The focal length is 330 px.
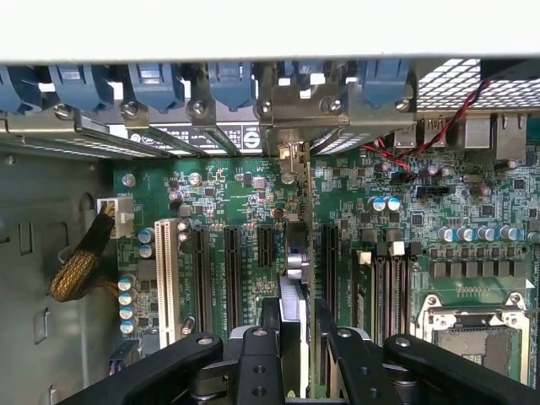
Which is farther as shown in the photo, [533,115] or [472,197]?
[472,197]

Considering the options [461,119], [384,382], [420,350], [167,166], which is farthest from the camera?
[167,166]

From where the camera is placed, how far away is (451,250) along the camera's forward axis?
212mm

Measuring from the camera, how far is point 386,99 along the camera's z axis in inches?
3.58

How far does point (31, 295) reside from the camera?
5.77 inches

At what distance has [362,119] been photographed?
9.9 cm

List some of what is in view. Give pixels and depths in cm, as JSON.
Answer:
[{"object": "motherboard", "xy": [237, 212], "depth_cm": 21.1}]

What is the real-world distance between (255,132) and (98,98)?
5.00 inches

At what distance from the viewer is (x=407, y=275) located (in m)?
0.212

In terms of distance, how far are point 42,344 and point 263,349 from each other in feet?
0.402

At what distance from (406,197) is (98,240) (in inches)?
7.00

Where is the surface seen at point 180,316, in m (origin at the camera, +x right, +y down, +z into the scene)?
(-0.057, 0.071, 0.213)

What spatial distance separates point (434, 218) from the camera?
212mm

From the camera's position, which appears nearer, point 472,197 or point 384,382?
point 384,382

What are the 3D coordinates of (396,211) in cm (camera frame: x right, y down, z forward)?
(8.1, 0.3, 21.2)

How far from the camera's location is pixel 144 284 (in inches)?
8.33

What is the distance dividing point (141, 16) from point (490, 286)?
246 mm

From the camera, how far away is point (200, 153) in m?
0.192
